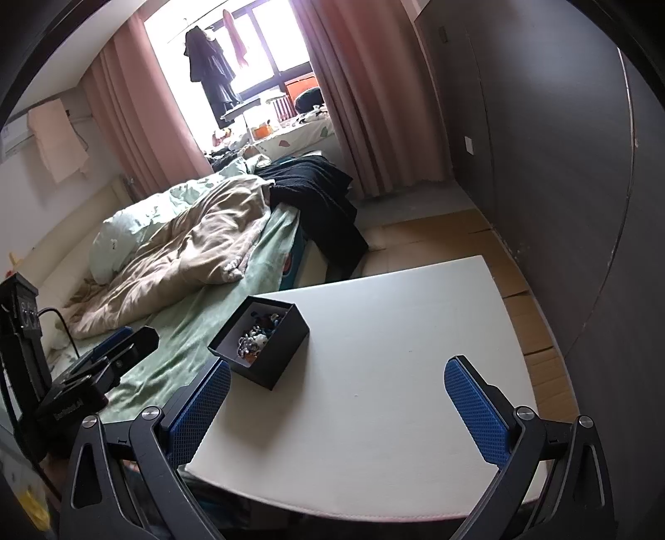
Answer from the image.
[request] Please report the distance between the lens and the surface at [505, 127].
[reply] 0.62 m
[request] Looking at this photo, what's the depth of the table @ [395, 395]?
[reply] 0.27 m
[request] Camera distance of the surface at [525, 377]?
[reply] 0.21 m
